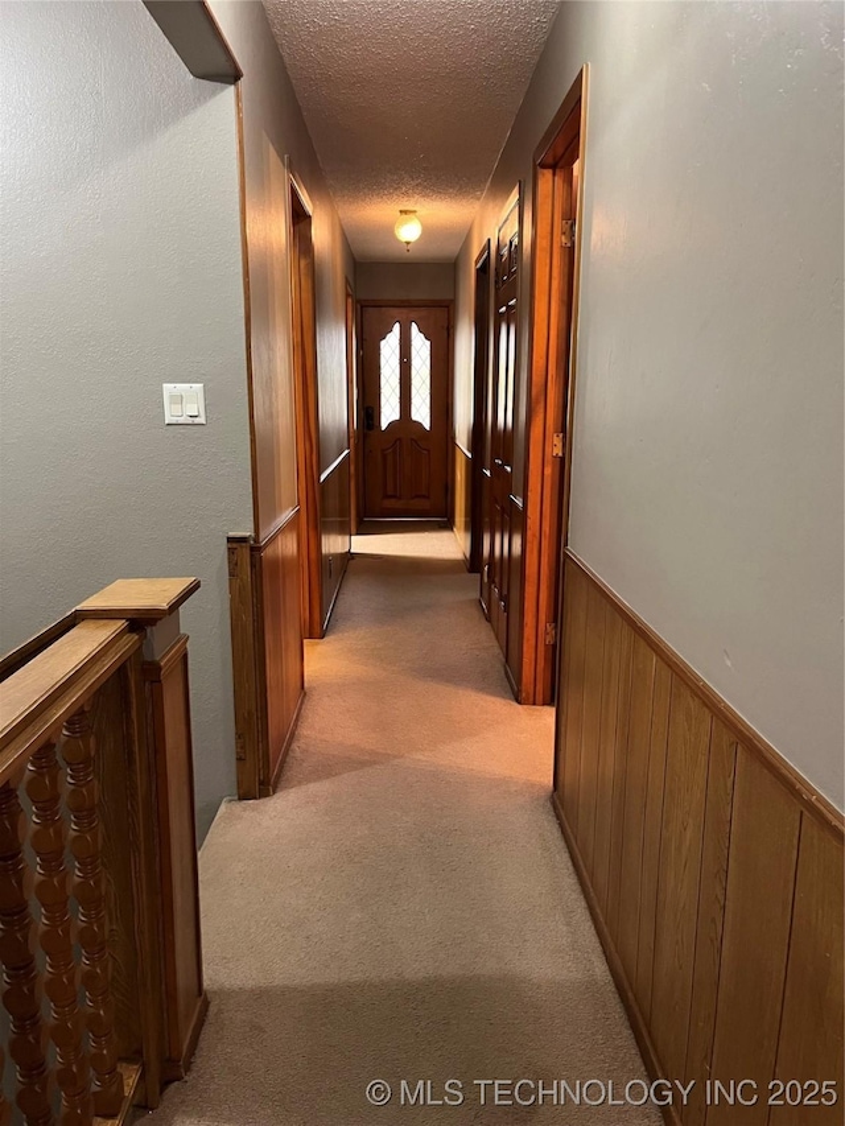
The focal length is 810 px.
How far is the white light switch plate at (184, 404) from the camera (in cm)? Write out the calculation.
Opposite edges: (163, 404), (205, 404)
True size ≈ 12.4 cm
Size in the image = 205 − 163 = 42 px
Distance = focal length × true size ÷ size in the image = 810 × 12.4 ÷ 42 = 239.1 cm
